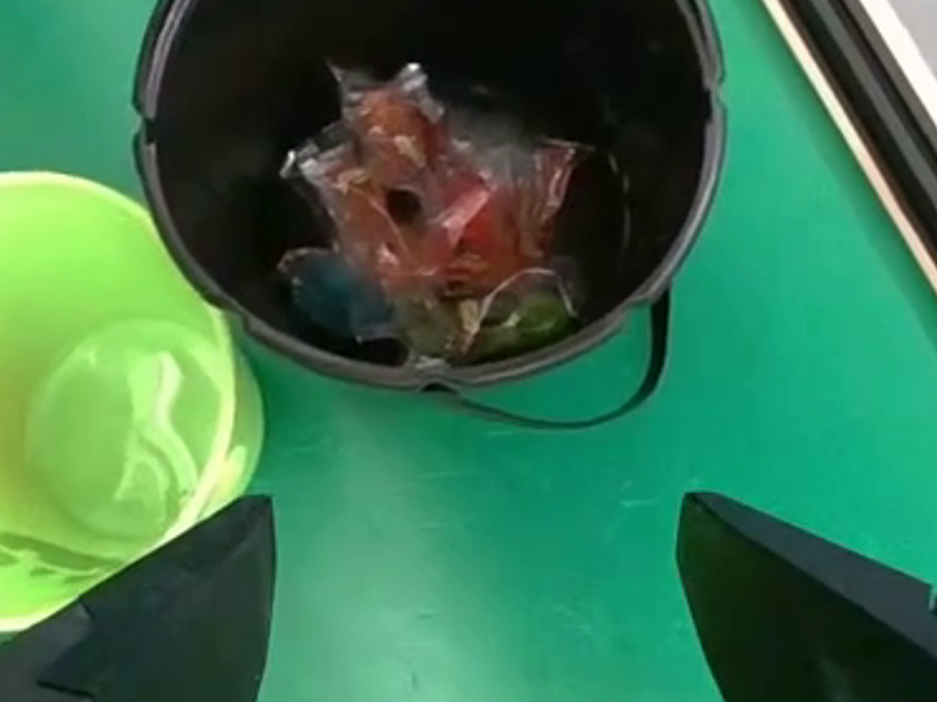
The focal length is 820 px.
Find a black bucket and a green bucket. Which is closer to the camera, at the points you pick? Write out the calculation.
Black bucket: at (554, 18), depth ≈ 30.7 cm
Green bucket: at (26, 412), depth ≈ 36.7 cm
Compare the depths: 30.7 < 36.7
Closer: black bucket
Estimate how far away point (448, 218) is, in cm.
32.0
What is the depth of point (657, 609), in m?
0.35
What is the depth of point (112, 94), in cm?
39.7
